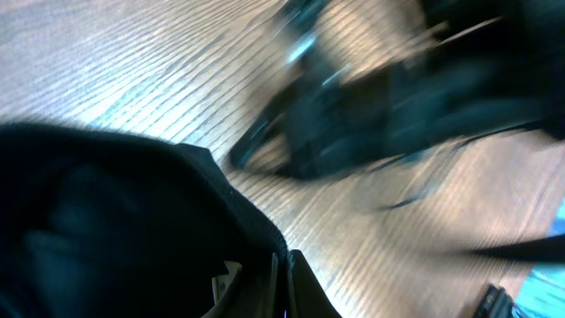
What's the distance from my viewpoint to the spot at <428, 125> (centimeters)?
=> 15.8 cm, roughly.
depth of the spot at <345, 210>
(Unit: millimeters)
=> 340 mm or so.
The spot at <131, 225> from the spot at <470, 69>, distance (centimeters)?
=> That's roughly 27.3 cm.
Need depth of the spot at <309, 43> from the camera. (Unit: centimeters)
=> 35.2 cm from the camera.
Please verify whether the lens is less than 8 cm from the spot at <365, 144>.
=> no
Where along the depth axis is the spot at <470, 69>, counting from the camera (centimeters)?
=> About 14.6 cm.
